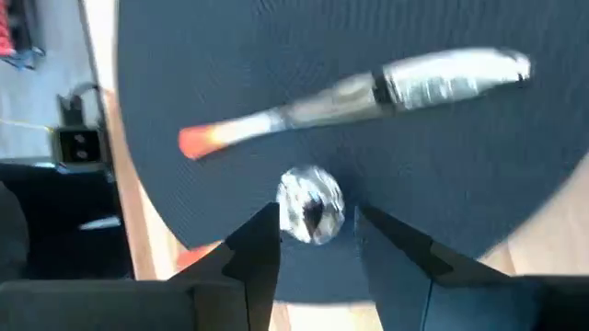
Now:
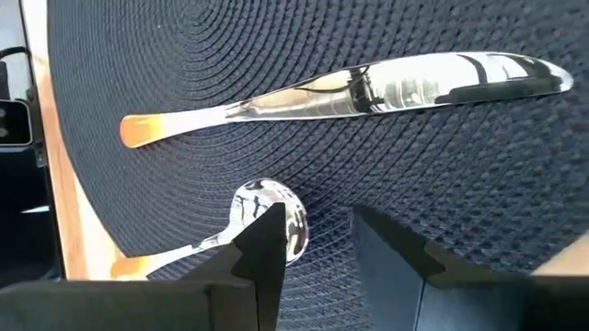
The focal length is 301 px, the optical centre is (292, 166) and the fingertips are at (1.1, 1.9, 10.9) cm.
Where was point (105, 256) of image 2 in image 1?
[168, 252]
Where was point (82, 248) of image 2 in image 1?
[149, 249]
